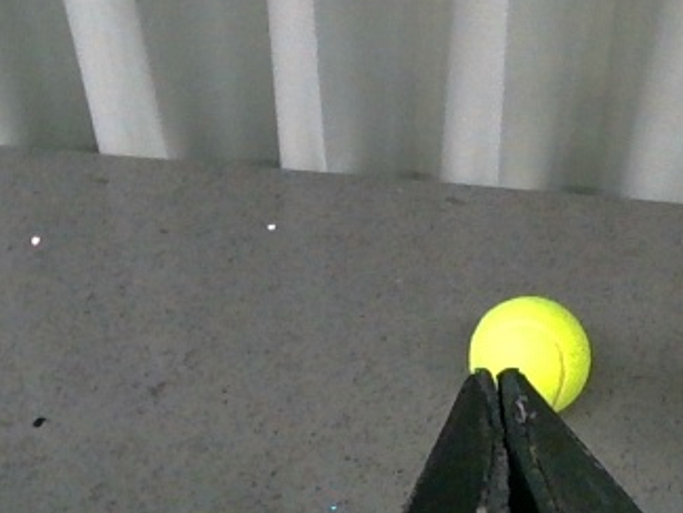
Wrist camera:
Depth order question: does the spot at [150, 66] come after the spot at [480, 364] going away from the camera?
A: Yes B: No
A

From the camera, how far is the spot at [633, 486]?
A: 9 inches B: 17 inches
B

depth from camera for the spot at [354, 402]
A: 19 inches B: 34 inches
A

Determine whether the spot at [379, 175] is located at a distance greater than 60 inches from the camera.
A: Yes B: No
B

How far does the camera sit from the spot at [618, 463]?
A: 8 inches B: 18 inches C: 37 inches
B

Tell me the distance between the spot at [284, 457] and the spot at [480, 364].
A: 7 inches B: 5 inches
B

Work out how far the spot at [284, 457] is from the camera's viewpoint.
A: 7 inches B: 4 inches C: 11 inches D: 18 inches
D

